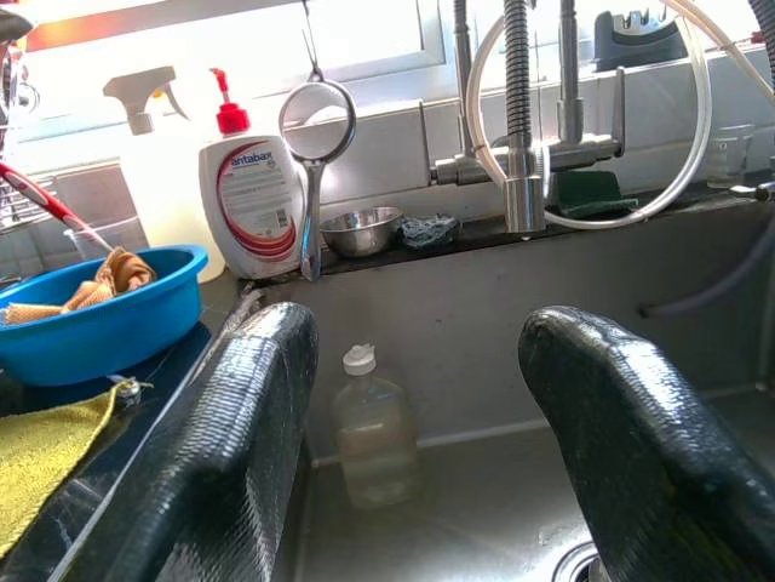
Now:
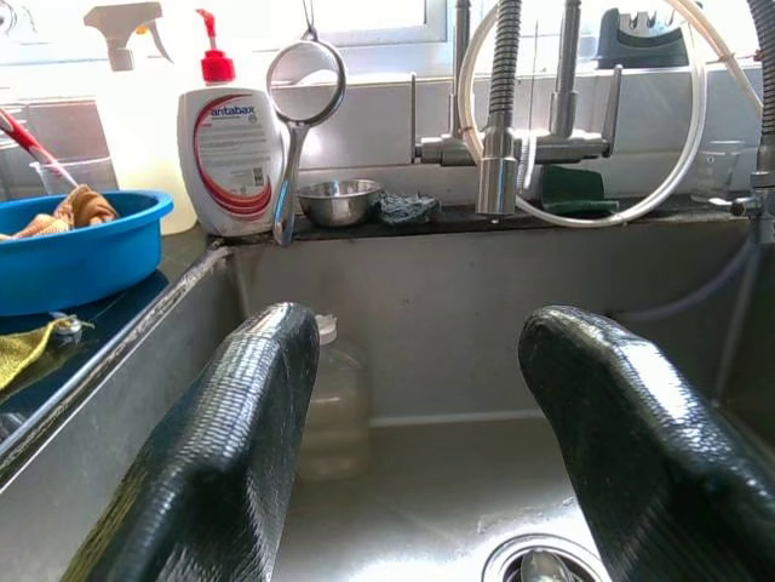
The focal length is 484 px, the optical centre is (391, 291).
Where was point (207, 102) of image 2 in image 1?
[227, 153]
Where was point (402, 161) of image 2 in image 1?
[418, 185]
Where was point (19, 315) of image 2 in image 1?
[79, 382]
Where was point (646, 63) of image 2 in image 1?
[644, 60]
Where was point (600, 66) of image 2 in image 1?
[599, 68]
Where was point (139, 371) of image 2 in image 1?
hidden
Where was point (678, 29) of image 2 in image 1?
[673, 23]
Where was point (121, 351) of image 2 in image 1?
hidden
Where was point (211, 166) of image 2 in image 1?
[236, 214]
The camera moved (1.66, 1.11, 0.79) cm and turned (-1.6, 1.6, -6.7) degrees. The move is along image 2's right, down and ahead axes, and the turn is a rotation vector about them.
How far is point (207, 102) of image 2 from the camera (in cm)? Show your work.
Same point in image 1: (227, 153)
Lens distortion: small
Corrected for the turn = (227, 153) rotated by (1.6, -1.6, 6.7) degrees = (229, 117)
Shift in x = 229 - 207 = 22 px
Pixels from centre = 229 - 391 = -162 px
Depth = (focal length × move right - pixels from centre × move ahead) / shift = (484 × 1.66 - (-162) × 0.79) / 22 = (803.44 - (-127.98)) / 22 = 931.42 / 22 = 42.3 cm
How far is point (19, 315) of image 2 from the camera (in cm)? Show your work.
Same point in image 1: (79, 382)
Lens distortion: small
Corrected for the turn = (79, 382) rotated by (1.6, -1.6, 6.7) degrees = (53, 331)
Shift in x = 53 - 19 = 34 px
Pixels from centre = 53 - 391 = -338 px
Depth = (focal length × move right - pixels from centre × move ahead) / shift = (484 × 1.66 - (-338) × 0.79) / 34 = (803.44 - (-267.02)) / 34 = 1070.46 / 34 = 31.5 cm
